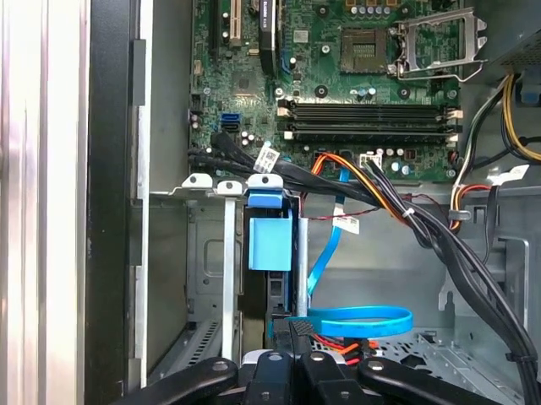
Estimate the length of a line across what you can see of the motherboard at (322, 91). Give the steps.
Physical size ≈ 24.3 cm
Opposite edges: (191, 91), (459, 91)
Apparent size = 459 − 191 = 268 px
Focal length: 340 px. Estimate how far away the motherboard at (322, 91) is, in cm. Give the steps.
Depth = focal length × physical size ÷ apparent size = 340 × 24.3 ÷ 268 = 30.8 cm
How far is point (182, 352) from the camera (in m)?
0.243
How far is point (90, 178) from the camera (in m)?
0.153
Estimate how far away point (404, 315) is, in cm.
18.1
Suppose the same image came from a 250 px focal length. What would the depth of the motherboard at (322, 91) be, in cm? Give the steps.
Depth = focal length × physical size ÷ apparent size = 250 × 24.3 ÷ 268 = 22.7 cm
